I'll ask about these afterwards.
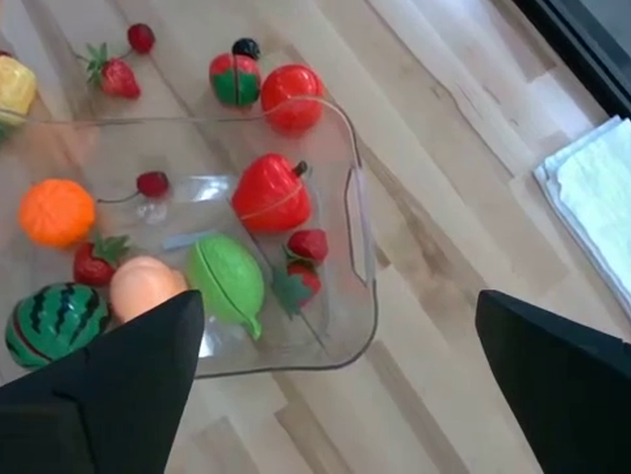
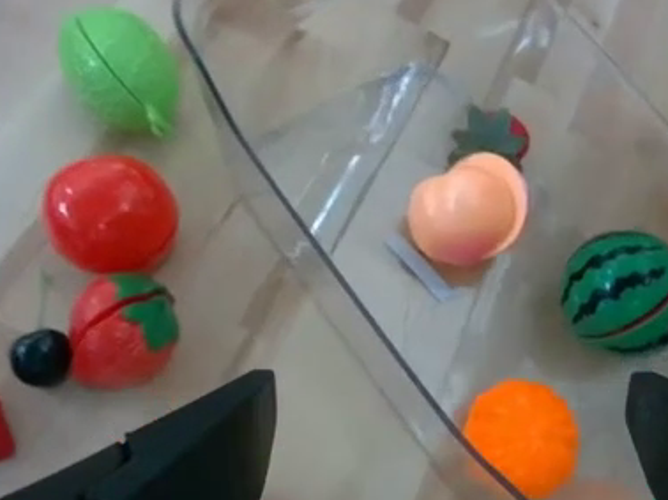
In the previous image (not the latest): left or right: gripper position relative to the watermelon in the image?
Right.

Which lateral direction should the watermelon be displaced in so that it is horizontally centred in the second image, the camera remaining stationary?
Left.

